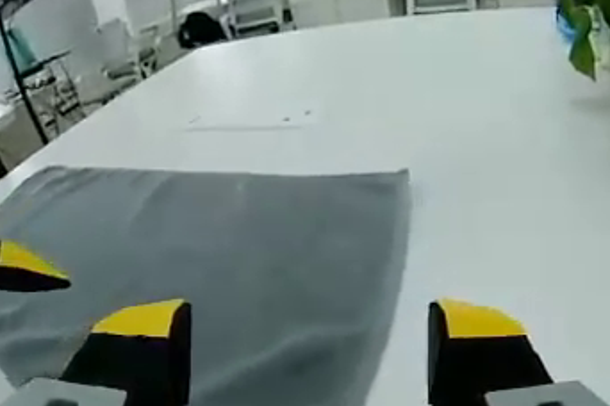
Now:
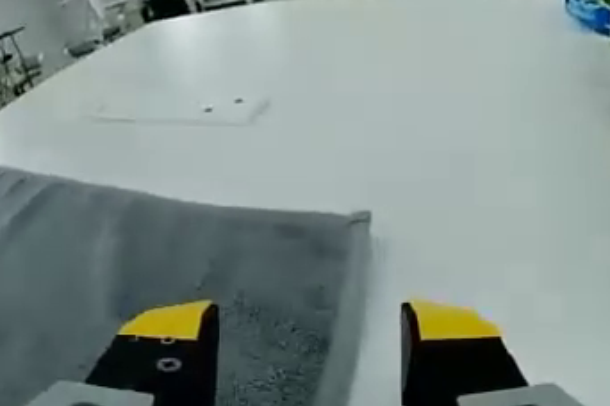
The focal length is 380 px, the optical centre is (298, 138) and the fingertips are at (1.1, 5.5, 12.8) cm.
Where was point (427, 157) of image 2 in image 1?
[443, 144]
